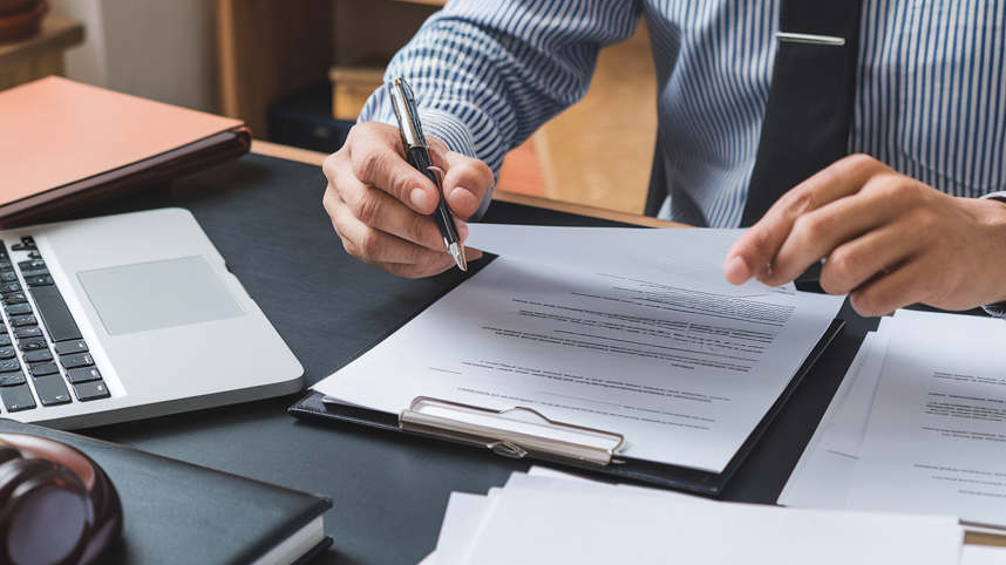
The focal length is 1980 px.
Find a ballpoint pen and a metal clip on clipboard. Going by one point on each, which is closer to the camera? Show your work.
Ballpoint pen: pixel (423, 164), depth ≈ 113.4 cm
Metal clip on clipboard: pixel (510, 430), depth ≈ 97.4 cm
Depths: 97.4 < 113.4
Closer to the camera: metal clip on clipboard
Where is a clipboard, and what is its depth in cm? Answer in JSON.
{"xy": [549, 434], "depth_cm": 97.2}
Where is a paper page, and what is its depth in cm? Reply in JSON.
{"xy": [599, 355], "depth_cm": 105.1}
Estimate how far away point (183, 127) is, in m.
1.32
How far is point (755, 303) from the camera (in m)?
1.12
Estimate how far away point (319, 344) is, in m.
1.08
